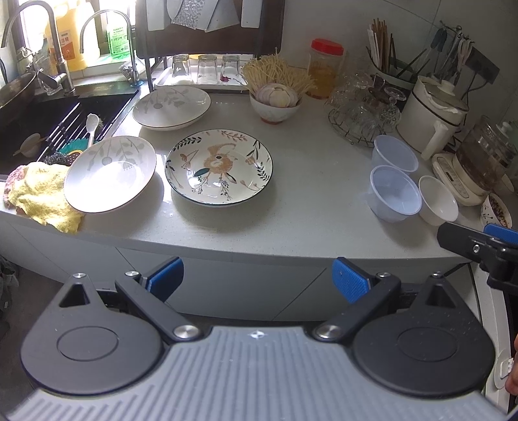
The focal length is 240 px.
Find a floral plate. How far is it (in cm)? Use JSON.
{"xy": [219, 167], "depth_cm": 42.5}
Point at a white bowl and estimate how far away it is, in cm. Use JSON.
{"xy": [438, 200], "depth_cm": 44.3}
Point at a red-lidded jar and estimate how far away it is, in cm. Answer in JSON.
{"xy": [325, 68], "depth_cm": 58.2}
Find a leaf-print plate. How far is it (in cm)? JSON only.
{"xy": [110, 173], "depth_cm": 39.1}
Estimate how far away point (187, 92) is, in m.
0.55
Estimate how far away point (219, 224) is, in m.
0.37
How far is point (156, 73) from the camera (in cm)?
65.6
